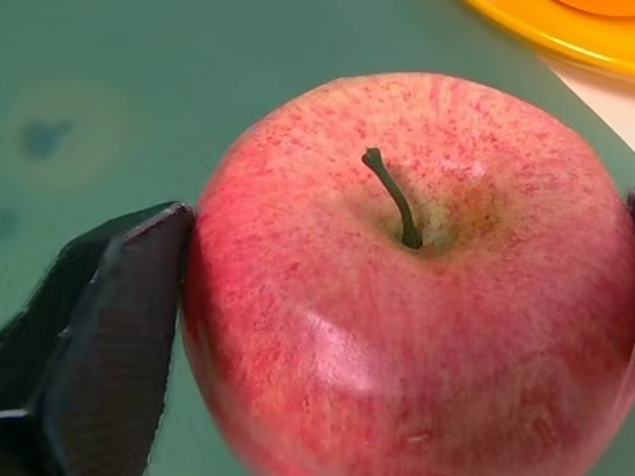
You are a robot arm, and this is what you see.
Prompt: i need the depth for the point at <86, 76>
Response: About 21.2 cm.

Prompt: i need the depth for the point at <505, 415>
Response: About 7.6 cm.

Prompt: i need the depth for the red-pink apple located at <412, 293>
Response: About 8.0 cm.

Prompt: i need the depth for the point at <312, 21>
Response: About 22.7 cm.

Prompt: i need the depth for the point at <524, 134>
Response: About 9.9 cm.

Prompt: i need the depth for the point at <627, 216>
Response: About 9.3 cm.

